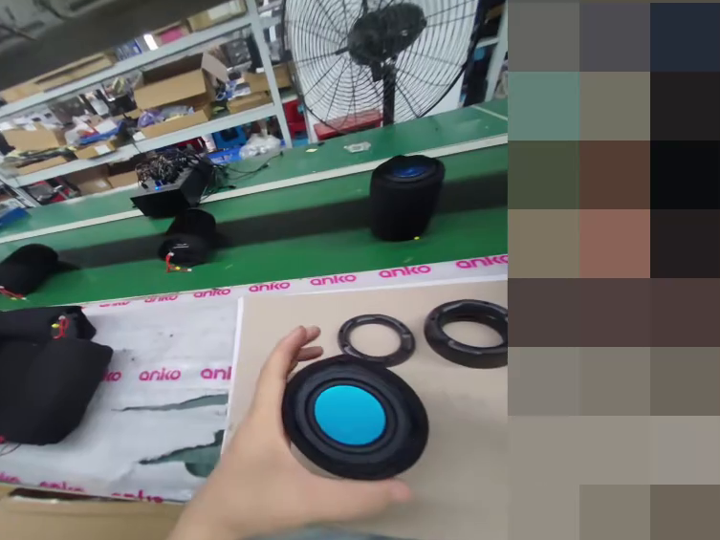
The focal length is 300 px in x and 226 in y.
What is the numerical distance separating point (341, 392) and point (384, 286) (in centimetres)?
26.0

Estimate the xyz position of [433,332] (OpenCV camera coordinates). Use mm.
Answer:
(68, 84, 344)

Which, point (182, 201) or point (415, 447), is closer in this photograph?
point (415, 447)

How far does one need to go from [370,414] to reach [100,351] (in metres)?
0.37

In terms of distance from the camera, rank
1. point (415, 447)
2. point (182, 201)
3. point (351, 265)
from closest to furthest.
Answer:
1. point (415, 447)
2. point (351, 265)
3. point (182, 201)

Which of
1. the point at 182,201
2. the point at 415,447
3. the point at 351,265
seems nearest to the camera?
the point at 415,447

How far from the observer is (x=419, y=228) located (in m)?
0.52

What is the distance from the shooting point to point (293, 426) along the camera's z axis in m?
0.18

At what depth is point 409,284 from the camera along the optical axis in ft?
1.45

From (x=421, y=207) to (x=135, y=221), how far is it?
26.89 inches

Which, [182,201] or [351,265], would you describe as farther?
[182,201]

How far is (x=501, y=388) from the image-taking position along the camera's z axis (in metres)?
0.33

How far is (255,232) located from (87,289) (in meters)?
0.41

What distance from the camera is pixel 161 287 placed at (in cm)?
51.1

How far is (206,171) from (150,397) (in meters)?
0.73

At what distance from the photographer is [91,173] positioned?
5.974ft

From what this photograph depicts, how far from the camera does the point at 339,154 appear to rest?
0.84 metres

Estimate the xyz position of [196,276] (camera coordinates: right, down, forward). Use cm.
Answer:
(-30.6, 1.7, 51.9)

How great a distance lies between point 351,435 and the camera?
0.18m

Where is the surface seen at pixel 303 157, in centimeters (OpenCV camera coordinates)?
(-15.2, -42.0, 84.7)

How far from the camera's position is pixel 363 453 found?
0.572 feet

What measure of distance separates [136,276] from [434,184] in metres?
0.56
